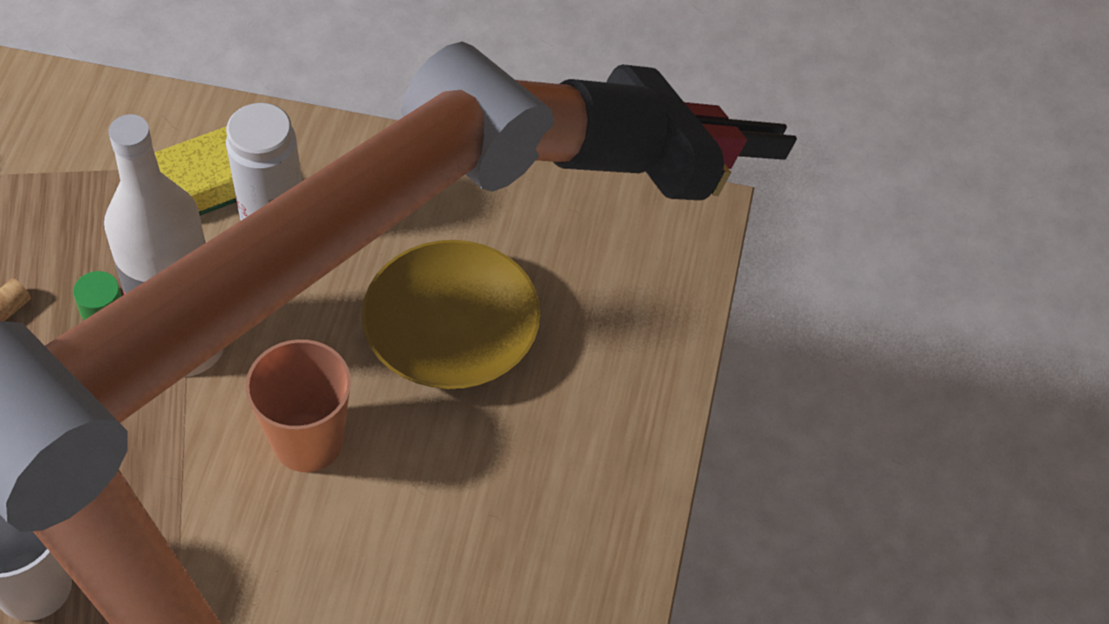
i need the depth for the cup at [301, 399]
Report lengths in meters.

approximately 1.6 metres

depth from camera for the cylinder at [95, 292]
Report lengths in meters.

approximately 1.6 metres

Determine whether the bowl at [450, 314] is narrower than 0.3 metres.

yes

